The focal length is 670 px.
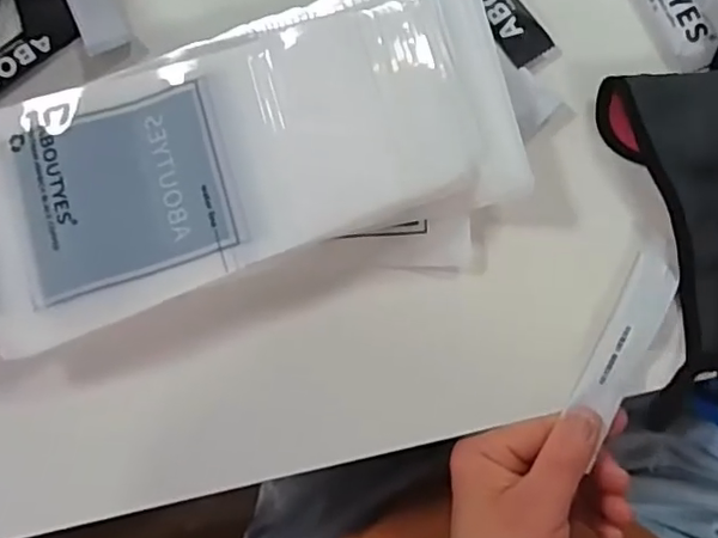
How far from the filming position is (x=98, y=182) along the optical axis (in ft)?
1.12

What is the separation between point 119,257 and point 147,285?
1.9 cm

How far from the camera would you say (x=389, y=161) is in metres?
0.32

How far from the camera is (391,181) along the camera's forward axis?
12.66 inches

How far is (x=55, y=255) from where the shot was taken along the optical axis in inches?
13.51

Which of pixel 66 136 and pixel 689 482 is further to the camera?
pixel 689 482

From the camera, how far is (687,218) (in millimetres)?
315

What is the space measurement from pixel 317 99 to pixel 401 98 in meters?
0.04

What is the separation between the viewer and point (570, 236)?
1.101ft

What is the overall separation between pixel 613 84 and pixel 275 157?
176 millimetres

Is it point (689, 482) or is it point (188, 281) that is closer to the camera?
point (188, 281)

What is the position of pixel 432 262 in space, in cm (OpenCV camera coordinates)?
(4.0, -0.5, 34.9)

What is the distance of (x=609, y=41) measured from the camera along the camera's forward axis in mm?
332

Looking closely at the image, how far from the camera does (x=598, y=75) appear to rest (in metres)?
0.33

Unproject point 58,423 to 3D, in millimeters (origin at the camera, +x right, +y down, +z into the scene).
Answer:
(-150, 74, 382)

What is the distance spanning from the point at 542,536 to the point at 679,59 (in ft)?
0.80

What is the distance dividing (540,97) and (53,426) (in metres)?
0.30

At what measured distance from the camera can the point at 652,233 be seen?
326mm

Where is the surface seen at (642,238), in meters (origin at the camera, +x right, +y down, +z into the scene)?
(0.146, -0.016, 0.327)

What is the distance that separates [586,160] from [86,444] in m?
0.30
